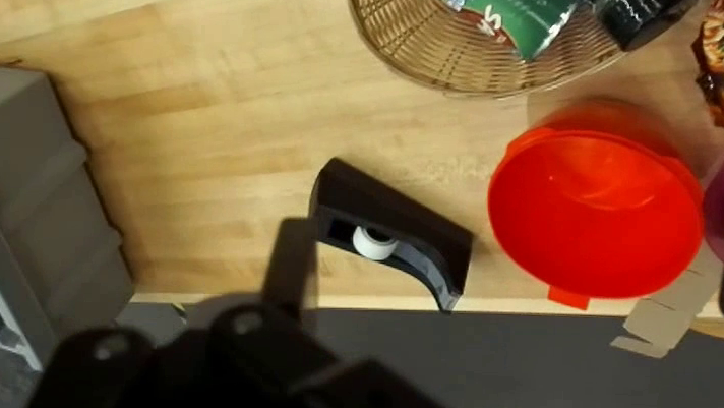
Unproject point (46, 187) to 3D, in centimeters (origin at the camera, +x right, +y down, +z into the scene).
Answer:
(-30.5, -1.6, 73.2)

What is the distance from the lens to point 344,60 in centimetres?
58.6

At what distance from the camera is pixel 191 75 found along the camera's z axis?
66.4cm

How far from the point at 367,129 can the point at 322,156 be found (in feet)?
0.195

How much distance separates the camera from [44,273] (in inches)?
29.60

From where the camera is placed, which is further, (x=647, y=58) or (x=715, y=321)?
(x=715, y=321)

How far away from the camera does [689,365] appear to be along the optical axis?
5.476 ft

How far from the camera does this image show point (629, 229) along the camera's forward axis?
55.0 centimetres

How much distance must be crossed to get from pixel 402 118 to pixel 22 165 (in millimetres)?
368

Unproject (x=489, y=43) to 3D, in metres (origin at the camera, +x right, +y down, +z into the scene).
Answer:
(0.086, -0.109, 0.496)

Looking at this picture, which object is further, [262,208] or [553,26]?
[262,208]

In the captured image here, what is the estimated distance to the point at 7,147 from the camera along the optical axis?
689 mm

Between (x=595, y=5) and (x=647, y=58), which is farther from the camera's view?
(x=647, y=58)

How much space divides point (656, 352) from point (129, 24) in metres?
0.533

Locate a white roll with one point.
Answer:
(372, 244)

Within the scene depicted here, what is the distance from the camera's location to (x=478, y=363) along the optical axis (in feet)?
6.518

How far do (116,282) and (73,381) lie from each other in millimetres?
808

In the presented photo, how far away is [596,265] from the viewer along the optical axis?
54.1 centimetres
